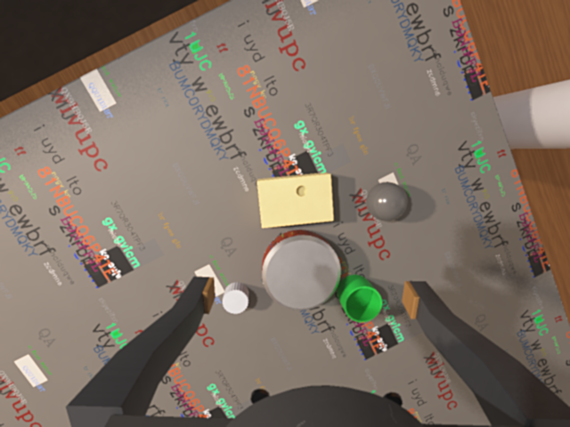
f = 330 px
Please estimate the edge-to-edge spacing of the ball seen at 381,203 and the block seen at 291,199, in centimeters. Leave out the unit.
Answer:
3.8
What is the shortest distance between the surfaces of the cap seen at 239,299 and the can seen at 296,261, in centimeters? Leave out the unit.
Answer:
2.3
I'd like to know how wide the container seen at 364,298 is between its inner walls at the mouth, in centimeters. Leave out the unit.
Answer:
3.9
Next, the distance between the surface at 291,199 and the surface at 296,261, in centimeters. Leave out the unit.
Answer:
6.6
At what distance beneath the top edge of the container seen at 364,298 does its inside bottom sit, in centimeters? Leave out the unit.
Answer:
2.8
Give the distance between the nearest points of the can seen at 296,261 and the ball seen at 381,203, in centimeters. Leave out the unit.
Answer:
5.6
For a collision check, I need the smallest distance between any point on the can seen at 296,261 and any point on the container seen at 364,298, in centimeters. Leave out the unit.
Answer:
1.3
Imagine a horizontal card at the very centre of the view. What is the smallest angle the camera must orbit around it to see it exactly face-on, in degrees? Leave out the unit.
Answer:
11
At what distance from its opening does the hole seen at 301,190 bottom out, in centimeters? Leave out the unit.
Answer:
0.7
